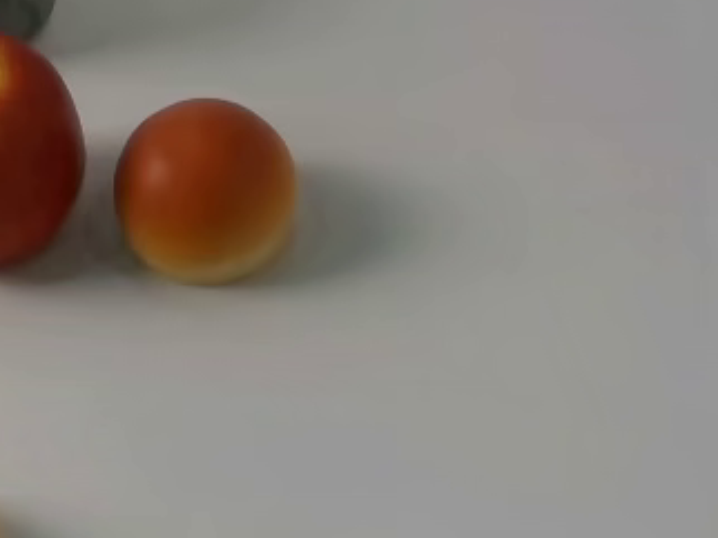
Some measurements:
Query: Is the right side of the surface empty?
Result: Yes, it's empty
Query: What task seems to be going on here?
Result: Possibly picking up fruit-like objects
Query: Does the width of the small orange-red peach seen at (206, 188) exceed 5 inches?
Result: Nope.
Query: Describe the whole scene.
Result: A round, fruit-like object, orange-red on top and fading to pale yellow below, sits on a plain whitish-grey surface. A red, fruit-like object is beside it, cut off by the left edge, and a bit of something dark grey shows in the top left corner. The rest of the surface is mostly empty.
